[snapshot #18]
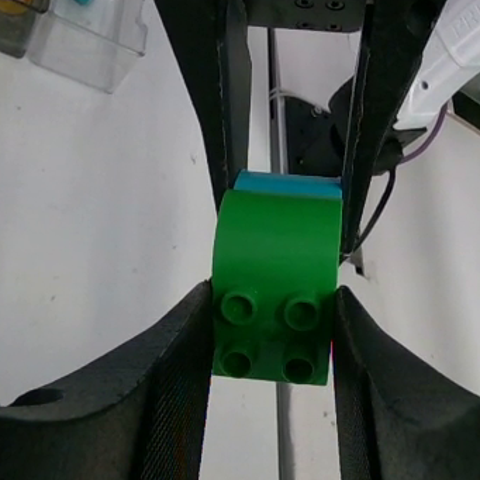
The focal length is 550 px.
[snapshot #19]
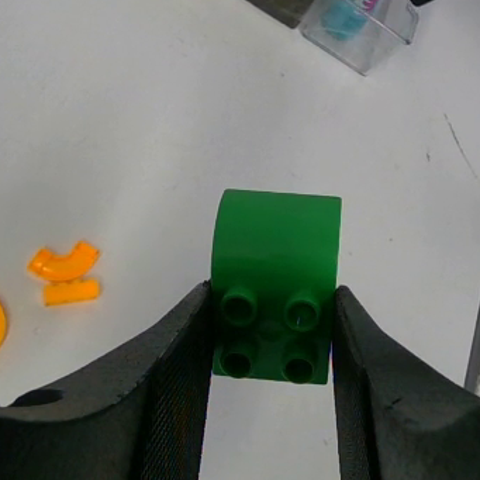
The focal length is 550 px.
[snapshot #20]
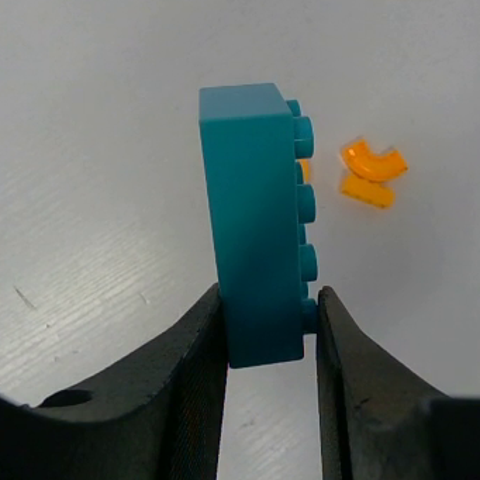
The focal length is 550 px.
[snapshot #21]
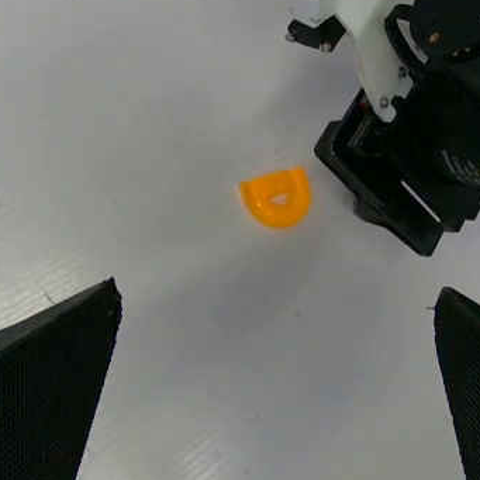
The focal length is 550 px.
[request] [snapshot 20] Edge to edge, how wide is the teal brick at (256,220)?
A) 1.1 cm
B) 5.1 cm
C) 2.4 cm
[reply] C) 2.4 cm
